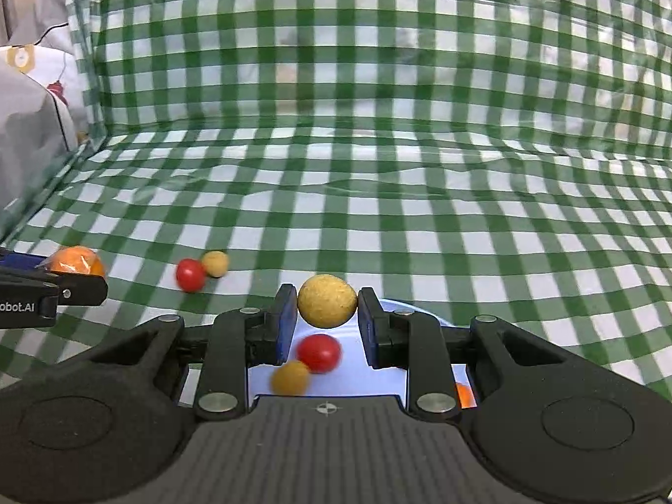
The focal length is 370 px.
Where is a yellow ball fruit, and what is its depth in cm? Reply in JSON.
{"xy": [326, 299], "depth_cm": 13.4}
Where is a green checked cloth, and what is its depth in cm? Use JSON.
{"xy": [453, 100], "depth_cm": 54.9}
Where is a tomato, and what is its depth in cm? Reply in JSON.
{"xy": [318, 351], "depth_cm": 25.0}
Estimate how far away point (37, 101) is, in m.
0.41
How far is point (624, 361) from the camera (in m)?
0.23
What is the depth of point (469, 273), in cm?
34.0
